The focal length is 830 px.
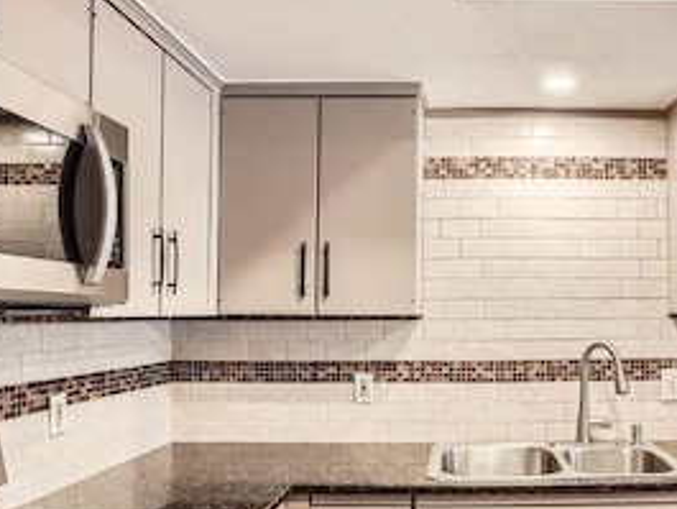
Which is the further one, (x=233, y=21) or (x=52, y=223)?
(x=233, y=21)

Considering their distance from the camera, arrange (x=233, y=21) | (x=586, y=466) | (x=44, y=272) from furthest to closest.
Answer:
1. (x=586, y=466)
2. (x=233, y=21)
3. (x=44, y=272)

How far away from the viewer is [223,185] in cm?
288

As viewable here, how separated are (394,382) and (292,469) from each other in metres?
0.62

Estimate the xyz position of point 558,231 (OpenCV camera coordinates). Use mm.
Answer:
(812, -85, 2998)

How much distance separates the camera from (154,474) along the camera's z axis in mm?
2575

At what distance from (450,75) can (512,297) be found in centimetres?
85

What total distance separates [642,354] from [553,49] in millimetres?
1210

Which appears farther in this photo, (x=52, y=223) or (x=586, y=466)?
(x=586, y=466)

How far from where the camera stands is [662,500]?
225 centimetres

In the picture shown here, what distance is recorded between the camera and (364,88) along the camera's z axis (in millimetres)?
2819

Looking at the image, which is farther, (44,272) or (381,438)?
(381,438)

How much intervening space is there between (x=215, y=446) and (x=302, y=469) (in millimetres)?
592

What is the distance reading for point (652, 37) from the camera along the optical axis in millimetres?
2217

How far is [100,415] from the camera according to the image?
266cm

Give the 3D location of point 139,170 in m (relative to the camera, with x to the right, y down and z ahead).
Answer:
(-0.49, -0.21, 2.25)

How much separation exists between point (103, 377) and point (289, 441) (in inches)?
28.7

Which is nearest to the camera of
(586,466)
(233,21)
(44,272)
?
(44,272)

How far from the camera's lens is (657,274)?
2.94 metres

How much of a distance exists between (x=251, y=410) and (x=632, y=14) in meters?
1.91

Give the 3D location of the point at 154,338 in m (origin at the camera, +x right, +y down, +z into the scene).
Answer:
(-0.63, 0.30, 3.07)

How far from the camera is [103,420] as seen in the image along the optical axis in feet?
8.75

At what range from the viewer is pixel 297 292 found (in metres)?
2.82
